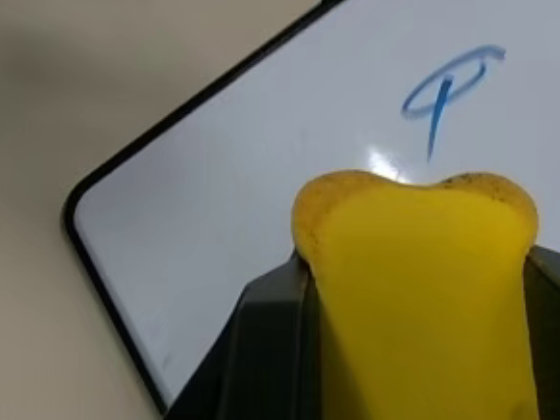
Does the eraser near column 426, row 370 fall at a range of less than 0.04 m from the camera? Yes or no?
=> no
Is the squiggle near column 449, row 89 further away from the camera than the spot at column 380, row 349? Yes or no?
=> yes
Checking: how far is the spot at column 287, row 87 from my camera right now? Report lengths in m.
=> 0.231
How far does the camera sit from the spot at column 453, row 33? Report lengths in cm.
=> 21.9
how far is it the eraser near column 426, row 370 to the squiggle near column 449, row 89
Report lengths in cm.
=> 13.6
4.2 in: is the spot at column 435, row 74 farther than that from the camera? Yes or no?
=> yes
